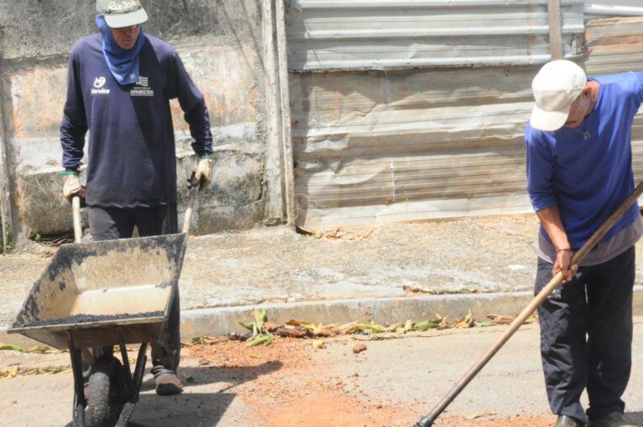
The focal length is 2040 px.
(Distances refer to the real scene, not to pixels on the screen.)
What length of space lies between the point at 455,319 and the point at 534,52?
499cm

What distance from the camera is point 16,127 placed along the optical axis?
18.3 meters

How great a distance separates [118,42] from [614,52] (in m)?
9.04

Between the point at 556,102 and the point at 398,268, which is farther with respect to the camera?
the point at 398,268

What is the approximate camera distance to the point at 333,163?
19554 millimetres

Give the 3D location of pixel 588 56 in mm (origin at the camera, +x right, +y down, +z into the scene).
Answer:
(2615, -1540, 19947)

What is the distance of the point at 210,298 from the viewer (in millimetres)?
15776

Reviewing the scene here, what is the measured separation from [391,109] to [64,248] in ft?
27.5

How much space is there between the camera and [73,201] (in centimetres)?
1210

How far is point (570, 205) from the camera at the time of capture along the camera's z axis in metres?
9.91

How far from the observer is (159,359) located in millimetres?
12579

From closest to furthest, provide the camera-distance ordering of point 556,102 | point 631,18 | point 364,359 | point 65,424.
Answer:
point 556,102 < point 65,424 < point 364,359 < point 631,18

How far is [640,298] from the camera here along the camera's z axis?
1580 centimetres

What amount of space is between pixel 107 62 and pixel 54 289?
158 centimetres

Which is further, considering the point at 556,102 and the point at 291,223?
the point at 291,223

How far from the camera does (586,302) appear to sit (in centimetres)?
1021

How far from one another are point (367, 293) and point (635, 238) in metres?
6.20

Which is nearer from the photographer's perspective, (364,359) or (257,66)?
(364,359)

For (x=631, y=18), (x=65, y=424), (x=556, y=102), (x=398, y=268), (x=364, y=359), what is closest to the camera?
(x=556, y=102)

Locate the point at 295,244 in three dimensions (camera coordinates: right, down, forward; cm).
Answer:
(-23, 28, 1838)

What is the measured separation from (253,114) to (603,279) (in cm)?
924

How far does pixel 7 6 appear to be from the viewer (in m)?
18.1

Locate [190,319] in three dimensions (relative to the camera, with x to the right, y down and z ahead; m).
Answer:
(-0.97, 0.79, 15.17)
